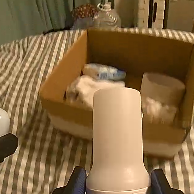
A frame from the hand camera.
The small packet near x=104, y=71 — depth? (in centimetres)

Approximately 35.5 centimetres.

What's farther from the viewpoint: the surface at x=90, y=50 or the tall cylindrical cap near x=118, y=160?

The surface at x=90, y=50.

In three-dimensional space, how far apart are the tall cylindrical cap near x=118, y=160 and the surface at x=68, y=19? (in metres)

Approximately 2.411 metres.

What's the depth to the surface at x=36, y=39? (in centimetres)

Approximately 55.6 centimetres.

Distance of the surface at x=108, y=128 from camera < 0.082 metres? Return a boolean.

False

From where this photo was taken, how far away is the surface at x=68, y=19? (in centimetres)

Approximately 225.7 centimetres.

